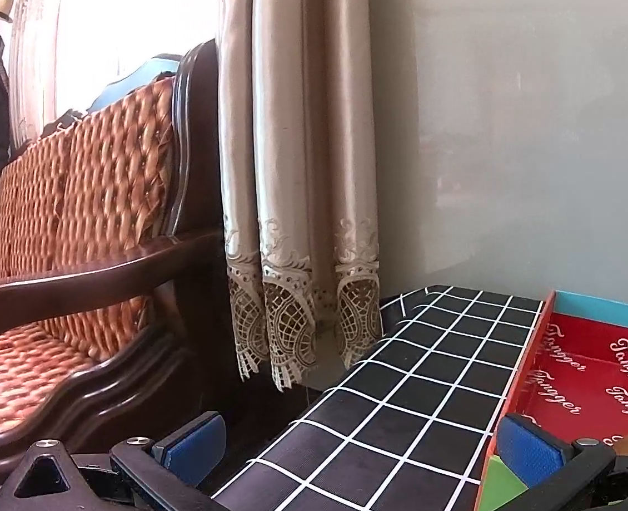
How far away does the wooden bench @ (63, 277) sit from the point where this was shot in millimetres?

413 mm

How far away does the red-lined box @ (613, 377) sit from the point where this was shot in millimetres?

269 mm

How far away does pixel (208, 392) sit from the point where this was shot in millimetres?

632 mm

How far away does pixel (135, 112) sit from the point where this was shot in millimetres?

682 mm

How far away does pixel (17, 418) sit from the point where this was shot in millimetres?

457 mm

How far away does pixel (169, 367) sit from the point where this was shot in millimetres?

597 mm

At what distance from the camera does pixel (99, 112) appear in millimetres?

782 mm

